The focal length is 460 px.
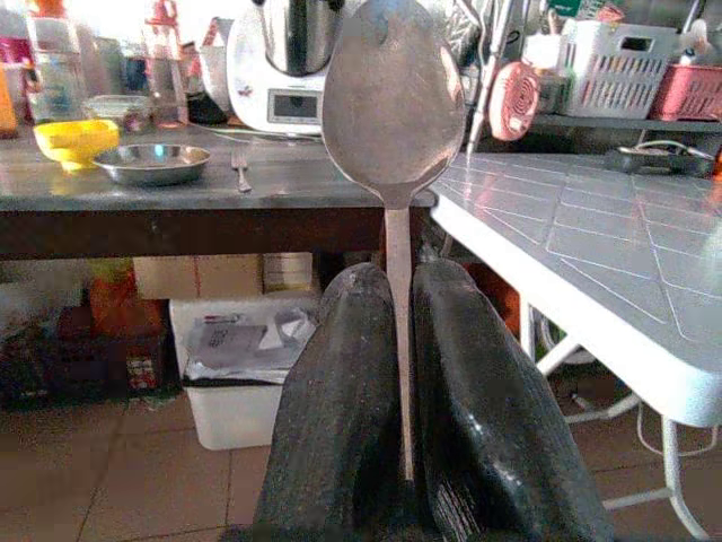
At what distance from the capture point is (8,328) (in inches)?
44.16

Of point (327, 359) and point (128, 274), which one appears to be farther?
point (128, 274)

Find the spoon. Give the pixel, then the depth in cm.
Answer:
(392, 95), 12.4 cm

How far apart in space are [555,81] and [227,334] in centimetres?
96.0

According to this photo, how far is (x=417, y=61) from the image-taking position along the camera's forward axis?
0.406 feet

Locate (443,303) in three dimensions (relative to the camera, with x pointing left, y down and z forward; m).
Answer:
(-0.014, 0.007, 0.077)

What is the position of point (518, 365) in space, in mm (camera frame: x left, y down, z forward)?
(-23, 15, 65)

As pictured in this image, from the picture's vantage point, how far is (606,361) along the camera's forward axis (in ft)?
1.22

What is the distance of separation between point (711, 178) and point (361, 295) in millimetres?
1090

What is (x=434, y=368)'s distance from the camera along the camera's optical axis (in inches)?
2.67

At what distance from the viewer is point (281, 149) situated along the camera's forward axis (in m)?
0.89

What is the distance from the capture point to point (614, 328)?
0.36 meters

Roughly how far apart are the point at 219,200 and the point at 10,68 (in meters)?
0.68

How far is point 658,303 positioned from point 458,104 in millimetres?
365

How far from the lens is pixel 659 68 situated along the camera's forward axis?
102.2 cm

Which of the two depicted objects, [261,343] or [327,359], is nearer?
[327,359]

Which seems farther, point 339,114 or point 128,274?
point 128,274

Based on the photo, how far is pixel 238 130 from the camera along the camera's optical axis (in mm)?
1007
